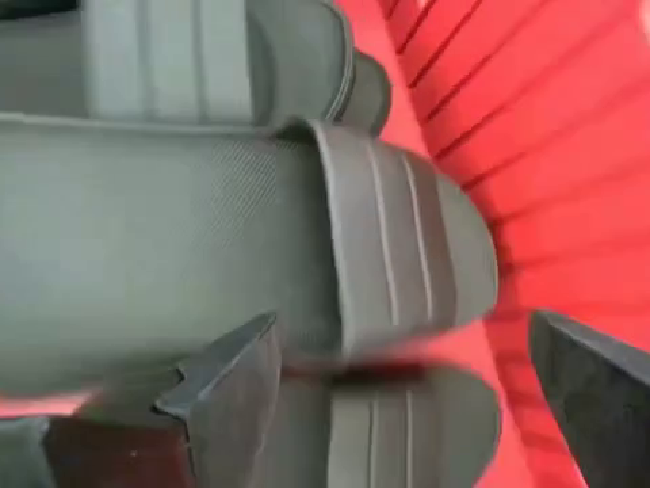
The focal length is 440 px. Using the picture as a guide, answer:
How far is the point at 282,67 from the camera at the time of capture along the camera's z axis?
0.786 feet

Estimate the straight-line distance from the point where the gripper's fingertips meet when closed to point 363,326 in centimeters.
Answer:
6.7

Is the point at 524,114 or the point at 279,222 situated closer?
the point at 279,222

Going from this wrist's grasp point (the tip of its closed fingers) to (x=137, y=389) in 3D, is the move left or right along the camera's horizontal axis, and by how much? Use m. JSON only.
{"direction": "left", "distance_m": 0.049}

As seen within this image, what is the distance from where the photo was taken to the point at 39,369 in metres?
0.161

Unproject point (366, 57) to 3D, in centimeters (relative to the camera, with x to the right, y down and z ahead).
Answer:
(3.0, -13.1, 30.9)

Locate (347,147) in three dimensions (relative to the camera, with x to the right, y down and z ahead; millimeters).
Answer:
(10, -41, 187)

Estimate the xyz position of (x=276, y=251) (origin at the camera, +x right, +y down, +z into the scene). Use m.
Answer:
(-0.019, 0.003, 0.183)

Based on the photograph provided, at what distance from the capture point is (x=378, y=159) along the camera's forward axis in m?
0.195

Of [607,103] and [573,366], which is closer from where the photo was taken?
[573,366]

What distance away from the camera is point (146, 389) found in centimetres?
6.9

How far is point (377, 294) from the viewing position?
18.0cm

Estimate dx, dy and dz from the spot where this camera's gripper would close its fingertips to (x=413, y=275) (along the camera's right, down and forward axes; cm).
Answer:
(2.0, -0.6, 8.7)

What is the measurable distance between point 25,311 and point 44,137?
0.195 ft

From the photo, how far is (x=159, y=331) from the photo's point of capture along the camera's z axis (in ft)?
0.548

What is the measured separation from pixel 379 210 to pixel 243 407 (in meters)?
0.122

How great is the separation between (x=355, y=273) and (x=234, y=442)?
10.2cm

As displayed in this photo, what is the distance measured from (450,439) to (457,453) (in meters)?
0.012

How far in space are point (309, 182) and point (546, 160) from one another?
13.2cm

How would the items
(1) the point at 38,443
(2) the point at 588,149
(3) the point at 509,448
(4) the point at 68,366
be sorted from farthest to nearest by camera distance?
(3) the point at 509,448
(2) the point at 588,149
(4) the point at 68,366
(1) the point at 38,443

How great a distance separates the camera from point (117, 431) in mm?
49

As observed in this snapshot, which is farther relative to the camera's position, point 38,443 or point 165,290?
point 165,290

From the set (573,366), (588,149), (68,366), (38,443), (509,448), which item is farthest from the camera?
(509,448)

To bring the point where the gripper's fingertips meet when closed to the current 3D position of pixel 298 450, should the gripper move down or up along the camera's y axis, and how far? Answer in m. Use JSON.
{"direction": "down", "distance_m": 0.085}

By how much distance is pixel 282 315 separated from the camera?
18.1 cm

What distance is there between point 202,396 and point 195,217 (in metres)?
0.119

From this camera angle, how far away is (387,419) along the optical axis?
0.239m
